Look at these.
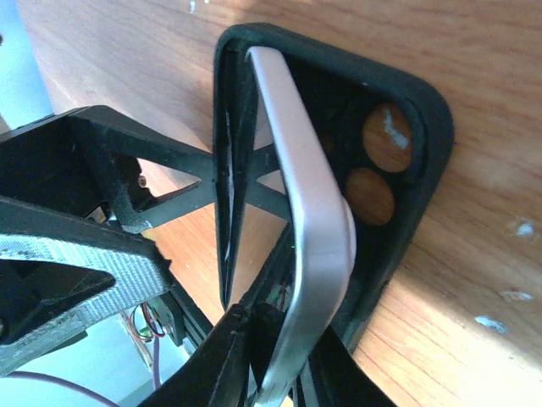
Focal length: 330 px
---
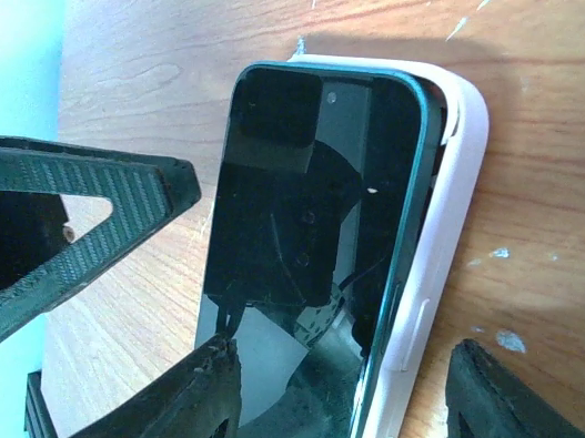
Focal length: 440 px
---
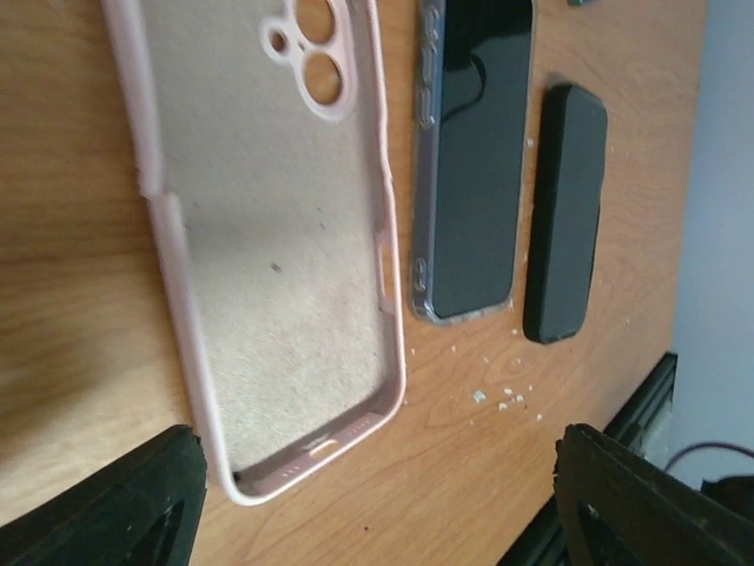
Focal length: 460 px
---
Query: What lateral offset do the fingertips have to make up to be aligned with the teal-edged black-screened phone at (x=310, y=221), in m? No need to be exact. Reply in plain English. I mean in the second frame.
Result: Compared with the fingertips, the teal-edged black-screened phone at (x=310, y=221) sits off to the side by 0.01 meters left.
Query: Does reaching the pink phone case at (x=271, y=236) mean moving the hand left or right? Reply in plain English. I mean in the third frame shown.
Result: Horizontally, the pink phone case at (x=271, y=236) is offset from the gripper to the left.
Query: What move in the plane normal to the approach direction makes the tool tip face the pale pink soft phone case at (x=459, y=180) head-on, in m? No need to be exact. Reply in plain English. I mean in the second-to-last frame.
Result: In the wrist camera view, aligning the jaws with the pale pink soft phone case at (x=459, y=180) takes a move of 0.02 meters right and 0.04 meters up.
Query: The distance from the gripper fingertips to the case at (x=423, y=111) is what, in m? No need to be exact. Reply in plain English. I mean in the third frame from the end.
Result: The case at (x=423, y=111) sits 0.07 meters from the gripper's fingertips.
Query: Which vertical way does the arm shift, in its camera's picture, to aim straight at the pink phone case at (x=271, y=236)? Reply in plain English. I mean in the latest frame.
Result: To be aimed dead at the pink phone case at (x=271, y=236), I should move in my camera view up.
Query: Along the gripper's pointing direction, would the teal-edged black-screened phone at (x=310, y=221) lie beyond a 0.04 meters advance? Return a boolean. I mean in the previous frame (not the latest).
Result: False
